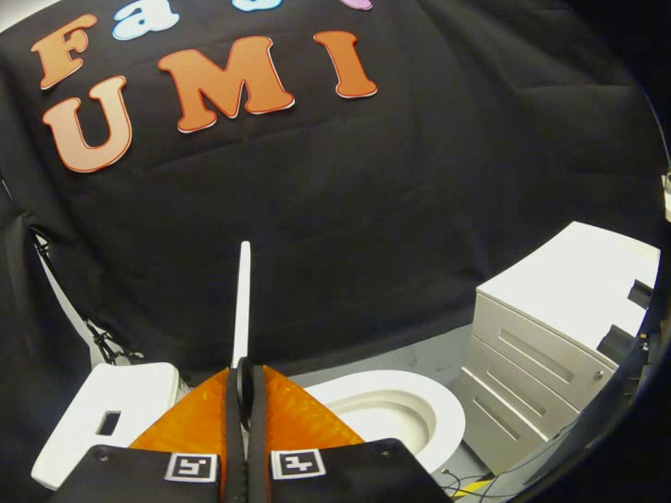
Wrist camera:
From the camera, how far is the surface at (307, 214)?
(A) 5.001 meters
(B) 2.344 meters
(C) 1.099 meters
(C)
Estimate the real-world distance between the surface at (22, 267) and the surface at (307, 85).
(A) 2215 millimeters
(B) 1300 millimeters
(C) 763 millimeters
(B)
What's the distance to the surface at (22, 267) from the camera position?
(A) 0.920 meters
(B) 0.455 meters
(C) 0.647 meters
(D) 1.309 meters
(C)
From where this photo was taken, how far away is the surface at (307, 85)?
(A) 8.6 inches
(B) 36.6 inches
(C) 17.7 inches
(B)
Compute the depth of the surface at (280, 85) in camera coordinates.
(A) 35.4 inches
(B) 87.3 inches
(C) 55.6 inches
(A)
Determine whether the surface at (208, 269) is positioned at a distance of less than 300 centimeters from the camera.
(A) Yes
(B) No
(A)
